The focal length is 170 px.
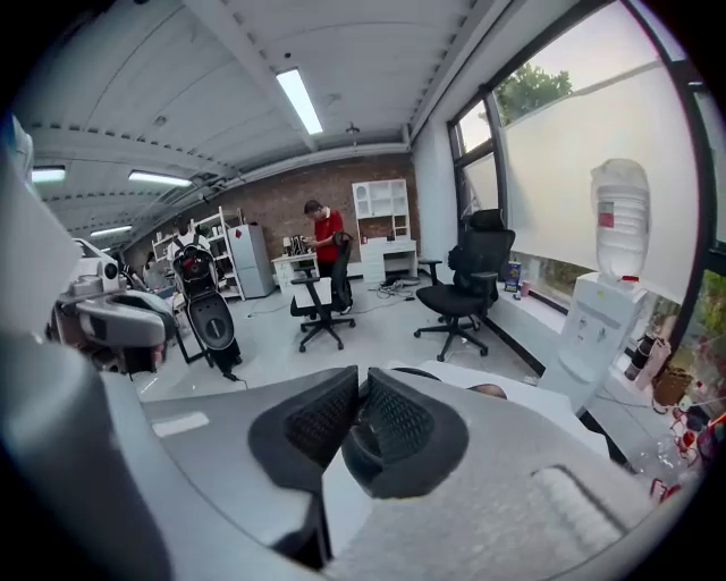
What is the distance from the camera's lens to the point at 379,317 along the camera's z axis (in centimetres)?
202.2

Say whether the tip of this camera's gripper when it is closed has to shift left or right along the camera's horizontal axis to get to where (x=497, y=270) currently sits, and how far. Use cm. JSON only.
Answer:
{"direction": "right", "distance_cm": 104.1}

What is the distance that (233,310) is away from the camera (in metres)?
2.711

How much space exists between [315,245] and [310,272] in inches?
12.77

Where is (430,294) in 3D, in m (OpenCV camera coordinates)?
(0.553, 0.077, 1.348)

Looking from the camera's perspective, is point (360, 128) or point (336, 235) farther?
point (360, 128)

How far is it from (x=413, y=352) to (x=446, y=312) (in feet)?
1.644

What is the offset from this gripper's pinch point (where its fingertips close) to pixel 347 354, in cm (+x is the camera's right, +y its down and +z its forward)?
(-13.1, 57.5, 137.3)

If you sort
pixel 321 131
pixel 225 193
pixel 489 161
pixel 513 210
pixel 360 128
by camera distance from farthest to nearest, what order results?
pixel 225 193 > pixel 360 128 > pixel 321 131 > pixel 489 161 > pixel 513 210

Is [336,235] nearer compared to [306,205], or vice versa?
[336,235]

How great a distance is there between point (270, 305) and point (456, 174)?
3544mm

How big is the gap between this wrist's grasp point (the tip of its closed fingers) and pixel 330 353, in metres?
1.552

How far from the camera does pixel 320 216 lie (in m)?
1.867

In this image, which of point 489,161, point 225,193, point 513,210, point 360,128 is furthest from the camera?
point 225,193

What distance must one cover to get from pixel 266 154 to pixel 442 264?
12.243 feet

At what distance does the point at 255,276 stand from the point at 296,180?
2.021 m

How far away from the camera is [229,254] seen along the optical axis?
111.21 inches

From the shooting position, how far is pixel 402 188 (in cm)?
281.7

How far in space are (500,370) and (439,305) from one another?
712 mm

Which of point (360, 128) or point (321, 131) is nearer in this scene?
point (321, 131)

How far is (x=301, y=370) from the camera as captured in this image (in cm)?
132.9

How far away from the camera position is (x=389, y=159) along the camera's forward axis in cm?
276.0

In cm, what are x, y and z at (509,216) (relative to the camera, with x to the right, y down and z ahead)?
(145.1, -68.1, 132.0)

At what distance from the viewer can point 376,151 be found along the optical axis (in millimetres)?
2602

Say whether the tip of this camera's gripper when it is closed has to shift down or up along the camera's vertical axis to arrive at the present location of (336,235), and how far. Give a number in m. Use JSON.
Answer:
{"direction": "up", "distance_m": 0.509}

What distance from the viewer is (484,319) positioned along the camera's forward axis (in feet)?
5.098

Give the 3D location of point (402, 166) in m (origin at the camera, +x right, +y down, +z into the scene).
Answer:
(0.733, -2.228, 2.800)
